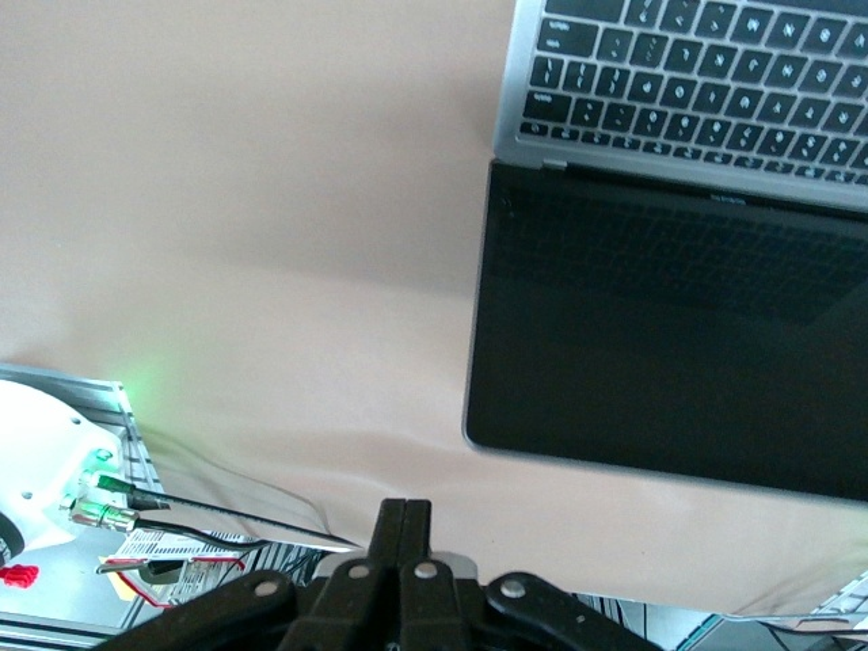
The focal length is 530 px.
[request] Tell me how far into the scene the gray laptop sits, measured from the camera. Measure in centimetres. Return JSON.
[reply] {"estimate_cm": 27.8}
